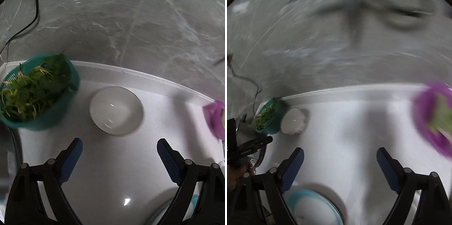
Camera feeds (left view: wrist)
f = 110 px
Work out whether the white bowl at column 116, row 111 or the white counter at column 115, row 173 is the more distant one. Answer: the white bowl
Wider than 28 centimetres? I mean the white bowl at column 116, row 111. Return a boolean. Answer: false
